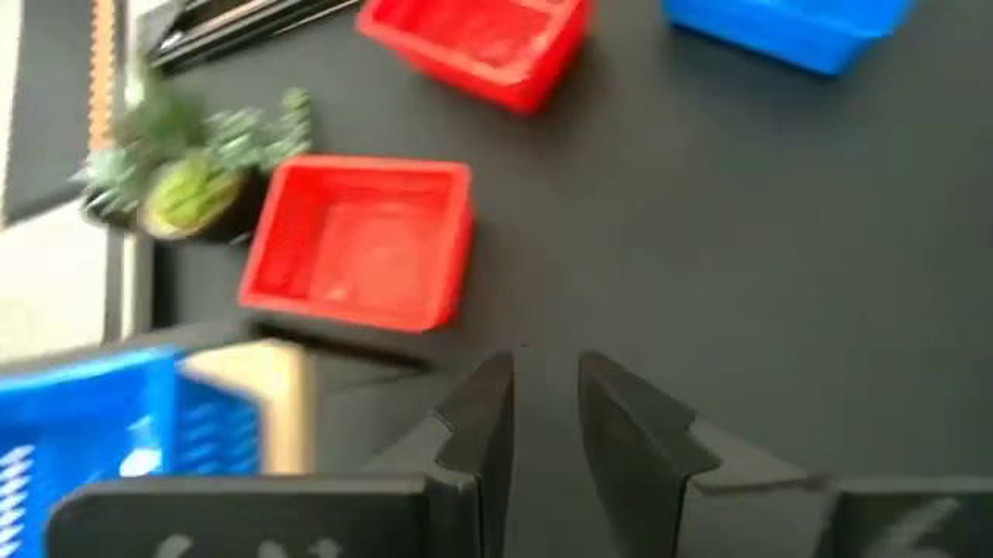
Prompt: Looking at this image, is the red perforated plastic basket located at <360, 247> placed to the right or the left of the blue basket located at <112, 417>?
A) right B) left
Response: A

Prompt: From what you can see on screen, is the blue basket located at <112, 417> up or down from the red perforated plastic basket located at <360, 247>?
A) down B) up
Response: A

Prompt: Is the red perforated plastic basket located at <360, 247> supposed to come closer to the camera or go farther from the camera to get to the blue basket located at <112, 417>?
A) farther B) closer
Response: B

